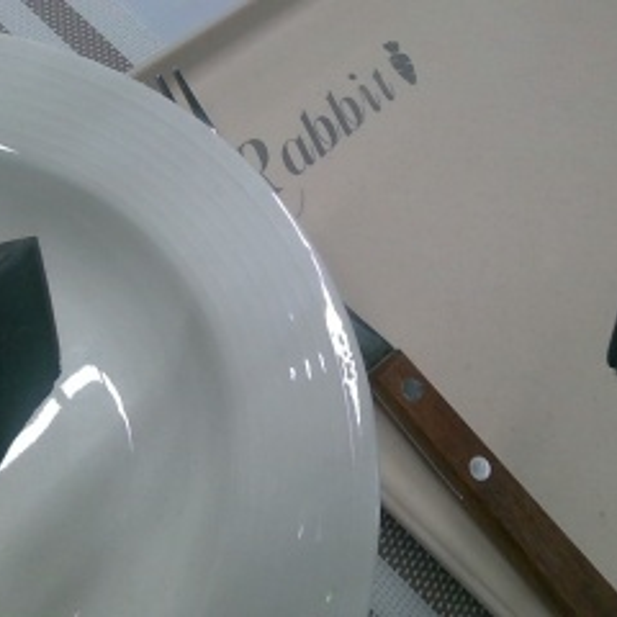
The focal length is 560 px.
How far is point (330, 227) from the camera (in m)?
0.179
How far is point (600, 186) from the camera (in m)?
0.203
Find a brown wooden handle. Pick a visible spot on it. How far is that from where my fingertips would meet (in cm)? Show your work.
Where the fingertips would meet: pixel (323, 284), depth ≈ 10.8 cm
Brown wooden handle: pixel (500, 507), depth ≈ 14.5 cm
Ahead = object depth - fingertip depth = 14.5 - 10.8 = 3.7 cm
Right of the fingertips ≈ 4.8 cm
Down from the fingertips ≈ 5.7 cm
Total distance = √(ahead² + right² + down²) = √(3.7² + 4.8² + 5.7²) = 8.3 cm
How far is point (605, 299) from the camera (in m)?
0.186
